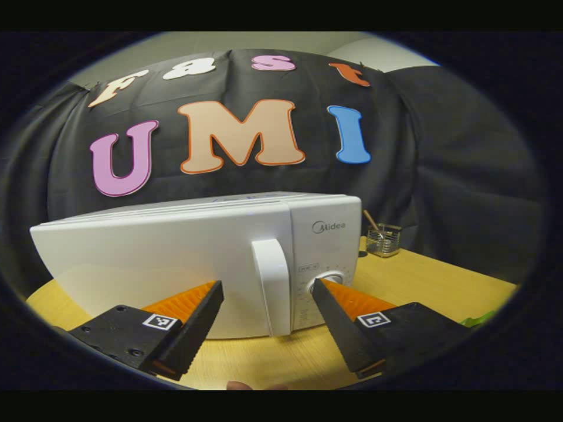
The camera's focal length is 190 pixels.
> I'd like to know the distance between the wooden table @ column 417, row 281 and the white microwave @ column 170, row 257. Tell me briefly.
Close to 446 millimetres.
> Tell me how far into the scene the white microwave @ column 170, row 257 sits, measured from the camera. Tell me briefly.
127 millimetres or so.
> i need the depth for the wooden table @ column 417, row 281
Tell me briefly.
301 millimetres from the camera.
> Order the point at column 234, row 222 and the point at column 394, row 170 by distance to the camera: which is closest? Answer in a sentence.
I'd say the point at column 234, row 222.
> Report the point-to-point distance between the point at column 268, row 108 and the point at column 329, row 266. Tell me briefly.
Roughly 519 millimetres.
